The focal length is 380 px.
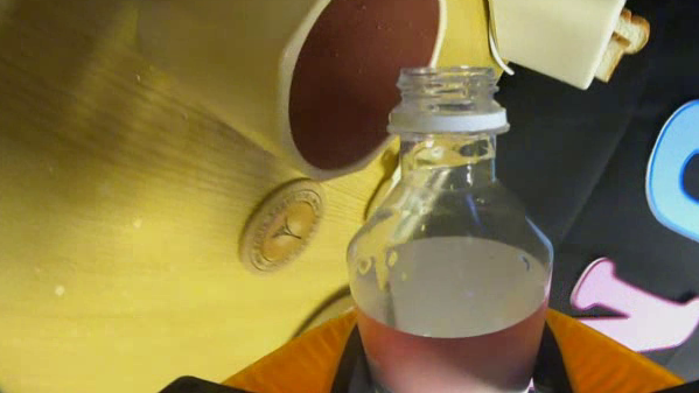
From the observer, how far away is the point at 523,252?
88mm

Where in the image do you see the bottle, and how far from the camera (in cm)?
(451, 269), 8.8 cm

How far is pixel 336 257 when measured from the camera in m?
0.391

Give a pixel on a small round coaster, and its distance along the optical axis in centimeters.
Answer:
(281,225), 28.2 centimeters

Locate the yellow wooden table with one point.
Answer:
[89, 281]

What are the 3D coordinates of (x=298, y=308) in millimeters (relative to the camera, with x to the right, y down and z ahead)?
(-57, 127, 368)

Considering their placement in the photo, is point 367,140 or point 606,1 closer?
point 367,140

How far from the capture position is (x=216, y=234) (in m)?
0.243

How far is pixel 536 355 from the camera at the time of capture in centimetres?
10.3

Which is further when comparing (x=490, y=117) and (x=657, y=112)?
(x=657, y=112)

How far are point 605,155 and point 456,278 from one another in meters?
0.611

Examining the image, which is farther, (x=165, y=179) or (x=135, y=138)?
(x=165, y=179)

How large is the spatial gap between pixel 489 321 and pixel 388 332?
28mm

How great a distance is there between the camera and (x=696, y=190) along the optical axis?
46.3 centimetres

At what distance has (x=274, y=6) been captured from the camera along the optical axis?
0.074 metres

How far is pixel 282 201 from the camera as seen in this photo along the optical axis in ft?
0.897

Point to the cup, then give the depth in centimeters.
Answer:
(299, 48), 7.2 centimeters

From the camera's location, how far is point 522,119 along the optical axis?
23.65 inches

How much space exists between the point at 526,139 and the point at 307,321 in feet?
1.587

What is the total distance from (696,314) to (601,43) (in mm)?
583

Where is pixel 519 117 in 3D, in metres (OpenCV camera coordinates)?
(0.292, -0.158, 0.603)
